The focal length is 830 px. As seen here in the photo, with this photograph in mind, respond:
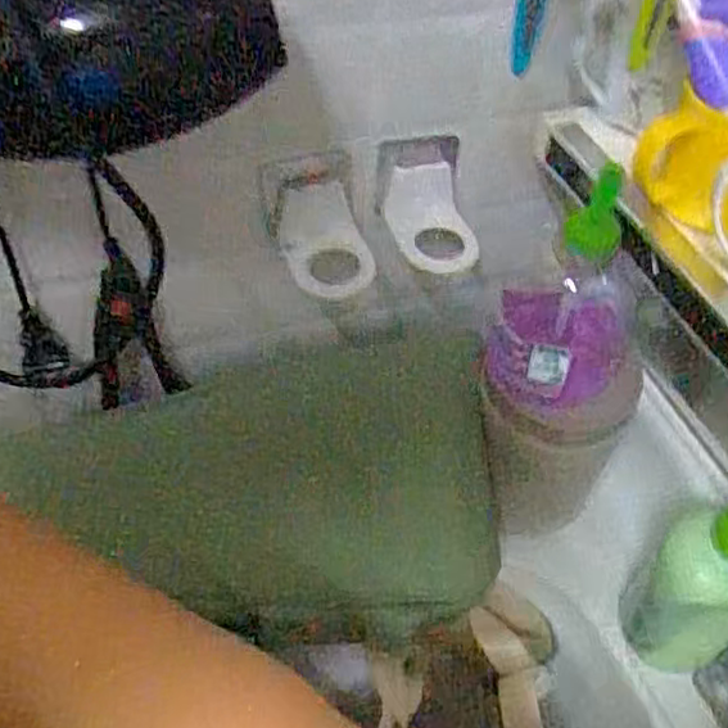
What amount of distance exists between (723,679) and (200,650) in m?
0.393

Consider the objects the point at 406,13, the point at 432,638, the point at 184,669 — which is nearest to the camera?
the point at 184,669

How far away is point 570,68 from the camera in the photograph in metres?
0.532

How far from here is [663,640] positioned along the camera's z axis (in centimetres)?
53.3

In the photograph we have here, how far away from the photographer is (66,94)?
14.93 inches

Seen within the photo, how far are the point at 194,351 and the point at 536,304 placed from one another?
23.6 centimetres

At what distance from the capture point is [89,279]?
518mm

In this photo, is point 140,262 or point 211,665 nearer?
point 211,665

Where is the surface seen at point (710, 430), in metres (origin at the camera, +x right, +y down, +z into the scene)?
(0.261, 0.050, 0.613)

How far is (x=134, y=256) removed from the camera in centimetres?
50.9

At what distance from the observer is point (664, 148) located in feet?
1.366

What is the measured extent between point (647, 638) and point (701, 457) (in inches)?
5.82

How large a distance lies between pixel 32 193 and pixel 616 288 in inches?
13.60

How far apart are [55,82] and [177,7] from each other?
0.211 ft

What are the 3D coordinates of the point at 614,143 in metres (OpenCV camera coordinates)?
(0.163, -0.144, 0.525)

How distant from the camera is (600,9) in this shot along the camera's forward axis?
0.478 meters

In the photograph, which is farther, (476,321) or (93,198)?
(476,321)

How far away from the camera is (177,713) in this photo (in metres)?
0.296

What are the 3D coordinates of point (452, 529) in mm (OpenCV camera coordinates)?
(63, 116, 587)

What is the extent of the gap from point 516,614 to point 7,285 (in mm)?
417

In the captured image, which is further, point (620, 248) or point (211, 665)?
point (620, 248)

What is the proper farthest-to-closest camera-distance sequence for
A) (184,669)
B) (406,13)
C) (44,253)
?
(44,253) → (406,13) → (184,669)

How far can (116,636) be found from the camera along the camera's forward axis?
311mm
